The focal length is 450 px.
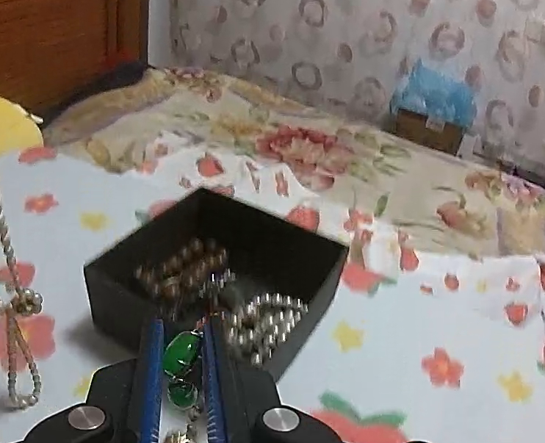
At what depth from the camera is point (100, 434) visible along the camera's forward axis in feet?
0.233

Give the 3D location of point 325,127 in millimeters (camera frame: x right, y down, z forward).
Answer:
(165, -283, 1359)

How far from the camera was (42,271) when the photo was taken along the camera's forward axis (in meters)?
0.325

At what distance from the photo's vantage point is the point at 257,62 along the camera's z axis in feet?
7.129

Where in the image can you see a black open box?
(322, 272)

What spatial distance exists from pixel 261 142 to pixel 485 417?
3.408ft

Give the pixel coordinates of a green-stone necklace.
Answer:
[182,356]

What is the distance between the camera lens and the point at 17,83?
3.219 feet

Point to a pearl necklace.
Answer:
(26, 302)

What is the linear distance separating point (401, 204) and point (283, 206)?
330 mm

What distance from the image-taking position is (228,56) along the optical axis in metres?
2.213

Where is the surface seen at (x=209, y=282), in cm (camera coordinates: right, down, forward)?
(-4.3, 4.2, 30.7)

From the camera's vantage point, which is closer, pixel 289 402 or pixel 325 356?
pixel 289 402

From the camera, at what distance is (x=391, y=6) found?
5.968ft

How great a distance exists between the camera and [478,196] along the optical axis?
1.158 m

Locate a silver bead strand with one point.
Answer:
(270, 316)

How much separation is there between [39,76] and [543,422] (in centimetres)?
125.0

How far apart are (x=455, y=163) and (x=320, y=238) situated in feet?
3.628

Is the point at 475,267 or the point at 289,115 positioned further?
the point at 289,115

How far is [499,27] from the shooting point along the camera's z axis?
66.15 inches

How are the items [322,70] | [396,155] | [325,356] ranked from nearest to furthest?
[325,356] < [396,155] < [322,70]
